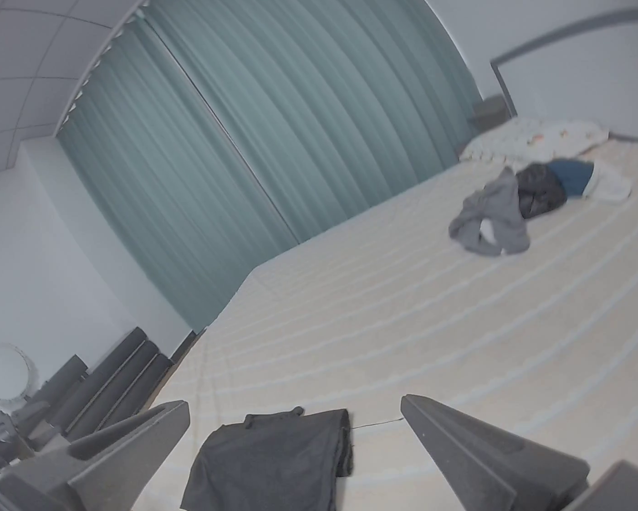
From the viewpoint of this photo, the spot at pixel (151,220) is 188.5 cm away.
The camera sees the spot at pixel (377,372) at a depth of 38.8 cm.
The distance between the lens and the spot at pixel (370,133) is 153.0 cm.
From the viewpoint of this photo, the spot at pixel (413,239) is 76.4 cm away.
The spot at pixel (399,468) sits 22.3 cm from the camera.
